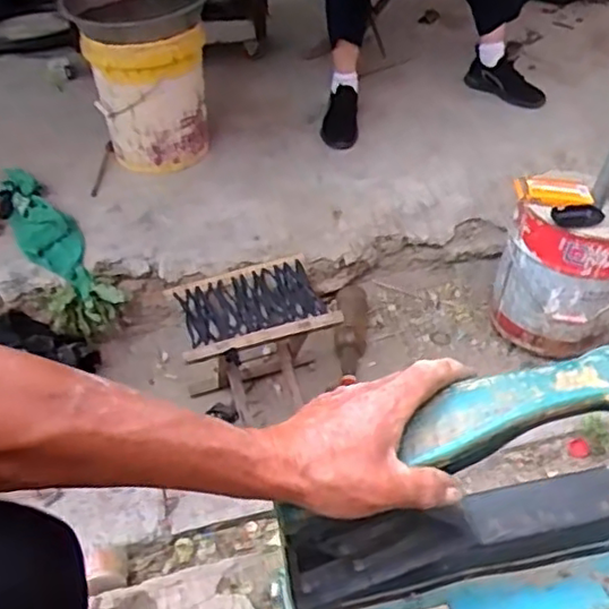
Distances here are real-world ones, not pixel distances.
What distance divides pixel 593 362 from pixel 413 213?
4.538ft

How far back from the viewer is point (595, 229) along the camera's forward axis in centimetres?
139.4

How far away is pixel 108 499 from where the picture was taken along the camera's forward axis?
1.369 m

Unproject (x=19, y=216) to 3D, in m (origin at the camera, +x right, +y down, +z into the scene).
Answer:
(-0.726, -0.224, 1.758)

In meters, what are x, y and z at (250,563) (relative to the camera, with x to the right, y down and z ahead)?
(-0.097, 0.468, 1.265)

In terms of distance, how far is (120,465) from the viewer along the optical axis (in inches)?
15.82

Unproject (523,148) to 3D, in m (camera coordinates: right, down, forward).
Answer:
(0.606, -0.431, 1.897)

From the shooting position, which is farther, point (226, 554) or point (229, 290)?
point (229, 290)

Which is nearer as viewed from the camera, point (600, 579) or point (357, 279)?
point (600, 579)

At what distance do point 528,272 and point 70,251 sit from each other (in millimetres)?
1094

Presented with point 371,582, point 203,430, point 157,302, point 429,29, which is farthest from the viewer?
point 429,29

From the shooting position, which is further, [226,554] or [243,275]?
[243,275]

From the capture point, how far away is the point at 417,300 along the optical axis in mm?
1813

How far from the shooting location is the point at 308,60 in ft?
8.112

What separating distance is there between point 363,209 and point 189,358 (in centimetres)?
73.8

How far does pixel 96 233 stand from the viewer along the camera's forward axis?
1.729m

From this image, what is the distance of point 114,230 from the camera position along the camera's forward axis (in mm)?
1747

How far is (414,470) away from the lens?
17.46 inches

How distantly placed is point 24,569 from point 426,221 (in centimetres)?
155.1

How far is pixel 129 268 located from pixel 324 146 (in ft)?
2.286

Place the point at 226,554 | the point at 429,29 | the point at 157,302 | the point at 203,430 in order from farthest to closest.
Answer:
the point at 429,29 > the point at 157,302 > the point at 226,554 > the point at 203,430

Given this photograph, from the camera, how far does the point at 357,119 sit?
83.35 inches

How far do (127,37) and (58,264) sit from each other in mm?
570
